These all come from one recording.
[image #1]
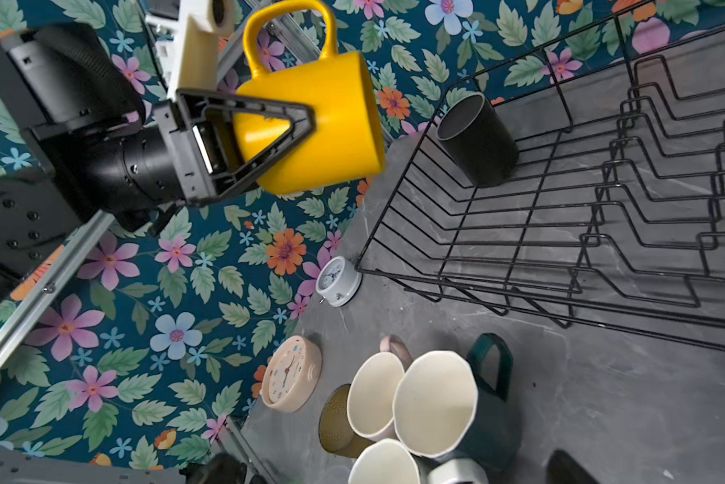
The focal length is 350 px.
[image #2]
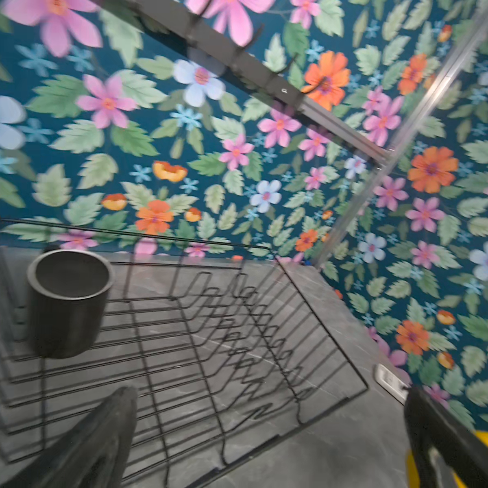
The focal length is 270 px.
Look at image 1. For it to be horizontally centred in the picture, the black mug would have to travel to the left.
